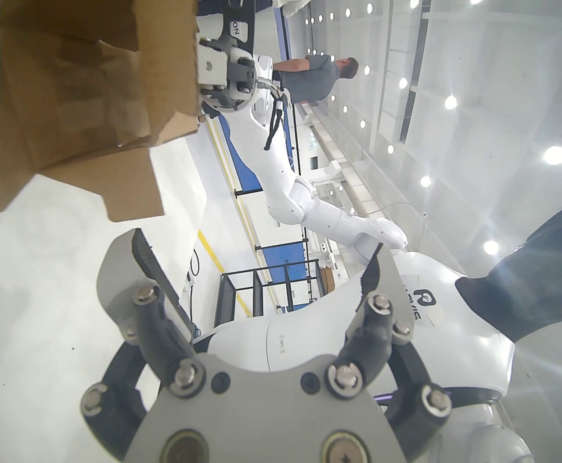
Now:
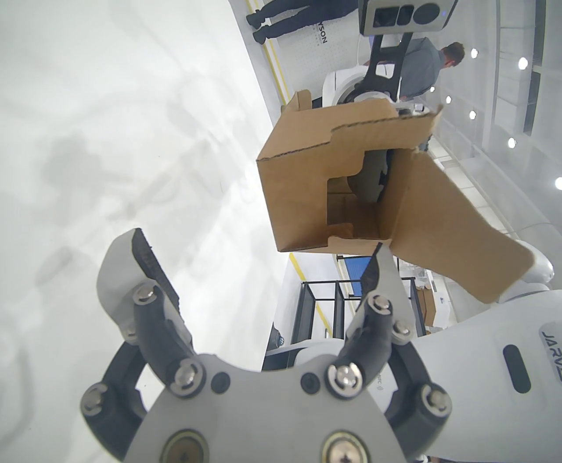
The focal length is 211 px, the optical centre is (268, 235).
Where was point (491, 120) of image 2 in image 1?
[376, 129]
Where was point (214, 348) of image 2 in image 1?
[99, 337]
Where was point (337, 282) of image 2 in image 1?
[255, 270]
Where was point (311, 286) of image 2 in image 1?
[230, 277]
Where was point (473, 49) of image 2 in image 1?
[366, 66]
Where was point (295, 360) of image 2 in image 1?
[208, 344]
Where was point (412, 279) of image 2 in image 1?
[316, 260]
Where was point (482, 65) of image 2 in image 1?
[372, 81]
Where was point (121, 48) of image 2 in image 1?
out of view
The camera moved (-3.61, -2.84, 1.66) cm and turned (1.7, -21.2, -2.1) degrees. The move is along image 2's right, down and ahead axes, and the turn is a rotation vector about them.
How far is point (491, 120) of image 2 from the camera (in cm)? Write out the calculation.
In image 1: (376, 129)
Lens distortion: too large to triangulate
Depth ≈ 337.2 cm
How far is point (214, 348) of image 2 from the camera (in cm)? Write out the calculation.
In image 1: (99, 337)
Lens distortion: too large to triangulate
Depth ≈ 28.6 cm
